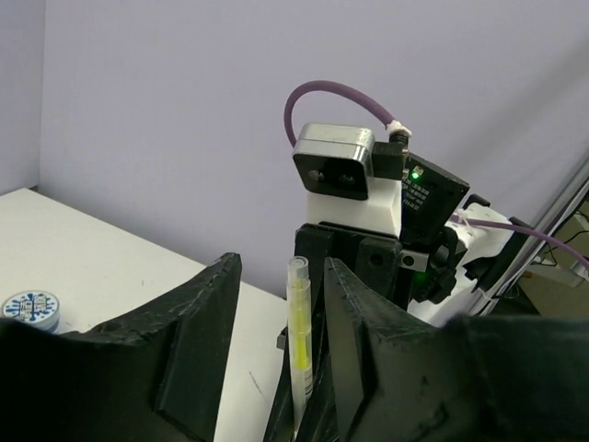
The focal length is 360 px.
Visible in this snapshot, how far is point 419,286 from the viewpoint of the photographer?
1.042 ft

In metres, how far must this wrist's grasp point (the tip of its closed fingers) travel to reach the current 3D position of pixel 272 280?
0.689

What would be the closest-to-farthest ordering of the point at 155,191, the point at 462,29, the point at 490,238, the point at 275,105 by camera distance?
the point at 490,238, the point at 462,29, the point at 275,105, the point at 155,191

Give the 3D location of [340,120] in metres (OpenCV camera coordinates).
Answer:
(0.085, -0.190, 0.660)

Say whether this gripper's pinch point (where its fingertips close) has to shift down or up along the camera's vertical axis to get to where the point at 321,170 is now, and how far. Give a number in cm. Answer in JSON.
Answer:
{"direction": "up", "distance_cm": 4.6}

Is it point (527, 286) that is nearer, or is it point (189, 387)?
point (189, 387)

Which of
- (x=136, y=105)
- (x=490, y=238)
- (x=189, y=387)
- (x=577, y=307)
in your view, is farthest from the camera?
(x=577, y=307)

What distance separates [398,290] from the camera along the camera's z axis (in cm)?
22.0

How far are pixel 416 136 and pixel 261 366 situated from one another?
486 millimetres

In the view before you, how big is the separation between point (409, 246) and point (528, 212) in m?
0.522

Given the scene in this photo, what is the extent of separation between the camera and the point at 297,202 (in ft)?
2.446

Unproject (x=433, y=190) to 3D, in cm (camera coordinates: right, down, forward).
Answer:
(9.9, -2.4, 25.7)

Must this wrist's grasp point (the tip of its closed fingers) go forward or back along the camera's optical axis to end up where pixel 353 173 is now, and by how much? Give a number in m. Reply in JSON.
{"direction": "forward", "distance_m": 0.044}

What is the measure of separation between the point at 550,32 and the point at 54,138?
95.3 centimetres

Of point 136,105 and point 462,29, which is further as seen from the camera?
point 136,105

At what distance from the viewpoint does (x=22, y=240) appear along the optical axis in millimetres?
660

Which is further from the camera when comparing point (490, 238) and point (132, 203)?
point (132, 203)

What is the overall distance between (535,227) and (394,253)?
60.3 centimetres

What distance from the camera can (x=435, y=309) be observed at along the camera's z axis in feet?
1.641

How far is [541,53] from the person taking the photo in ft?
1.838

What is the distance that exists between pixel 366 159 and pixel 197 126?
23.67 inches

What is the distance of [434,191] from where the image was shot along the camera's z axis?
0.257 meters

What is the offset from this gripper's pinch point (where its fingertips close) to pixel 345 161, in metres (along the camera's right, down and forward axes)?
(0.033, -0.049, 0.039)

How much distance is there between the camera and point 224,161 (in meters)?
0.738

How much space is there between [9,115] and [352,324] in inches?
34.02

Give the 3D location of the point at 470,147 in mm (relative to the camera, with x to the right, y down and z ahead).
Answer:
(313, -136, 639)

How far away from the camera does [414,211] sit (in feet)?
0.863
